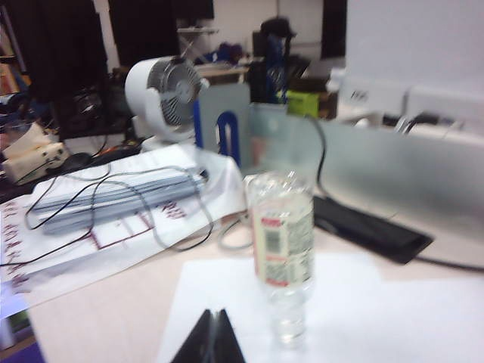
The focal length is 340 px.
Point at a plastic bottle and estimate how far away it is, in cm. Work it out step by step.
Location: (280, 197)
Edge pixels: (256, 262), (313, 256)
Apparent size = sqrt((313 - 256)**2 + (262 - 256)**2) = 57 px
Real size ~ 5.9 cm
Distance from the camera = focal length * real size / apparent size = 340 * 5.9 / 57 = 35.2 cm
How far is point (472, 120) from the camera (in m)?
0.654
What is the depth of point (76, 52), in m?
1.102
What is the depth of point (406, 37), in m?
0.747
